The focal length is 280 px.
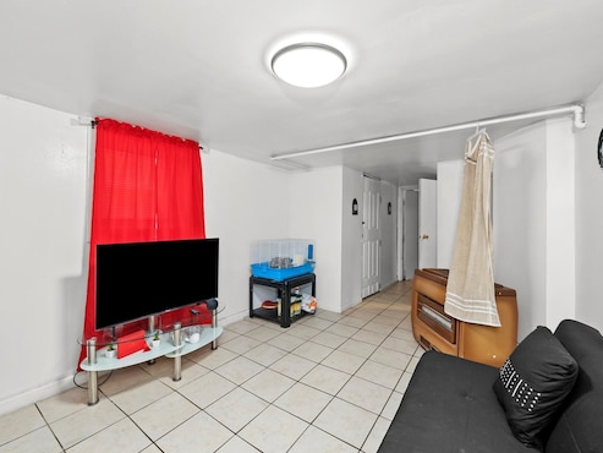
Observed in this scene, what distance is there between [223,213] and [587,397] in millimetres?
3207

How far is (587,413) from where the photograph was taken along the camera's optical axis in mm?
986

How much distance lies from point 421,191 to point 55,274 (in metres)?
4.57

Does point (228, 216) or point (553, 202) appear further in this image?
point (228, 216)

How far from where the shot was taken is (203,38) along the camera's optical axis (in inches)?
50.6

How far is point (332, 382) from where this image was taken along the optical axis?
2295 mm

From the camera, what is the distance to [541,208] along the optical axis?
2.25m

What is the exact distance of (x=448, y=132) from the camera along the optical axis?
2.57m

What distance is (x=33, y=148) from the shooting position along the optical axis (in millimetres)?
1991

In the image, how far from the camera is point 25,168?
1.95 m

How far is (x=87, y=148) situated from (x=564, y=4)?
303 centimetres

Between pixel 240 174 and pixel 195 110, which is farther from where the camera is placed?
pixel 240 174

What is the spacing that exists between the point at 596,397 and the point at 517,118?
1.91 metres

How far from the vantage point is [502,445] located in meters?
1.15

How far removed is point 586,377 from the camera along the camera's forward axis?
3.58ft

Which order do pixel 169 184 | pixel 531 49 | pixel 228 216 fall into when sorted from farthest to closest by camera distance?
1. pixel 228 216
2. pixel 169 184
3. pixel 531 49

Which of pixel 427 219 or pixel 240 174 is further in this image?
pixel 427 219

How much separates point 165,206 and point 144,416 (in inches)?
67.1

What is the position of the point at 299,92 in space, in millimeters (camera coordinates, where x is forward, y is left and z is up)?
(1817, 21, 883)

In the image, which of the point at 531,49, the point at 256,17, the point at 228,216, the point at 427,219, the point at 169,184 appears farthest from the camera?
the point at 427,219

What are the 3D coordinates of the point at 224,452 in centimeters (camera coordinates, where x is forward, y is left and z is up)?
(161, 45, -129)

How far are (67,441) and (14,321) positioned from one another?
92 centimetres

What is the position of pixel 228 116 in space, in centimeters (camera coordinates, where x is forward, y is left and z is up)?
(226, 61, 90)
